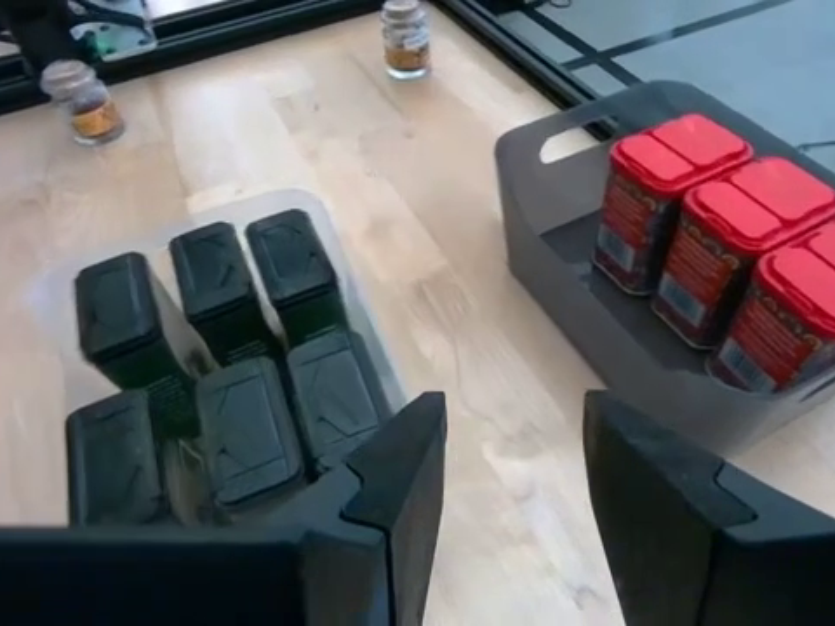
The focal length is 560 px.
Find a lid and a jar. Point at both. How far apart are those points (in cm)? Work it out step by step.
Lid: pixel (768, 202), depth ≈ 26.3 cm
Jar: pixel (72, 86), depth ≈ 44.3 cm
Difference across the image ≈ 47.2 cm
Depth difference = 44.3 - 26.3 = 18.0 cm
Distance = √(difference across the image² + depth difference²) = √(47.2² + 18.0²) = 50.5 cm
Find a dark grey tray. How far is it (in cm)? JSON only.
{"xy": [649, 366], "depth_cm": 24.4}
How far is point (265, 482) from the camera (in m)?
0.19
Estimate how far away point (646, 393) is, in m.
0.26
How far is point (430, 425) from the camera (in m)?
0.09
